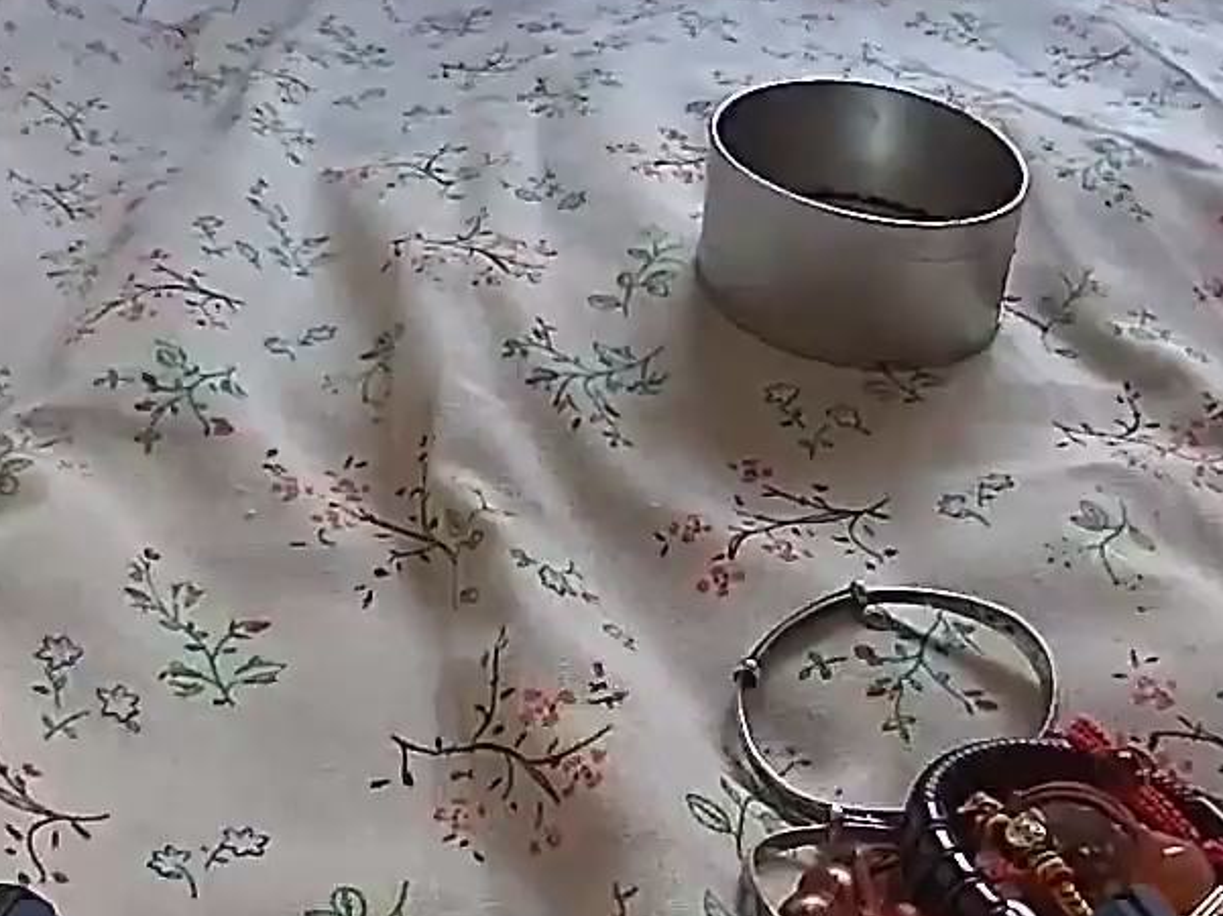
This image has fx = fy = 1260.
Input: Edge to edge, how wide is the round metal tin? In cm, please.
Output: Approximately 9cm.
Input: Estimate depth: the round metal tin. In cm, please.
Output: I'd say 32cm.
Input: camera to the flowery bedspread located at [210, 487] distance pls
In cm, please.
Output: 32cm from the camera.
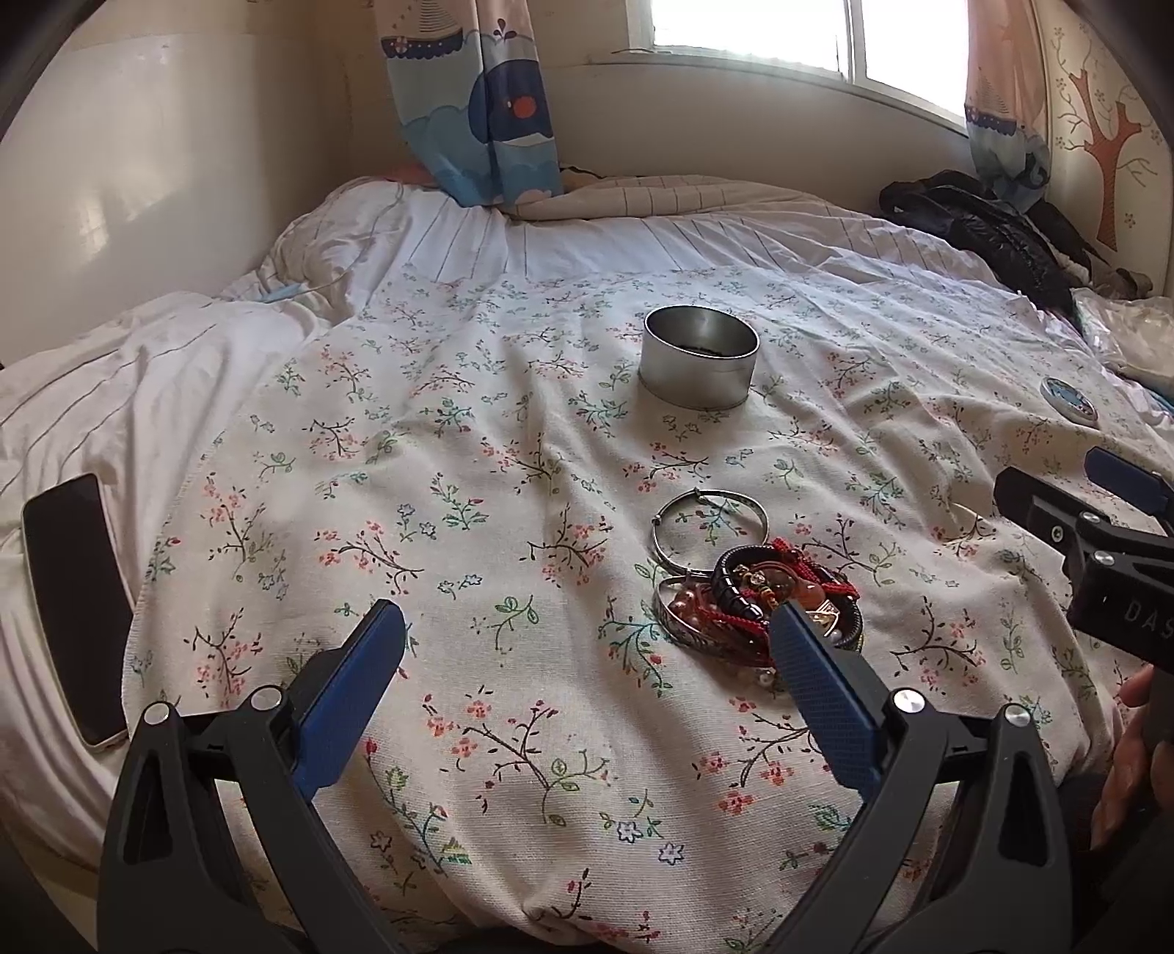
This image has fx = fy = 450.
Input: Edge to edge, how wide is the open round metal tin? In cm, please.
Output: Approximately 9cm.
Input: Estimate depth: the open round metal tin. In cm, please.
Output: I'd say 32cm.
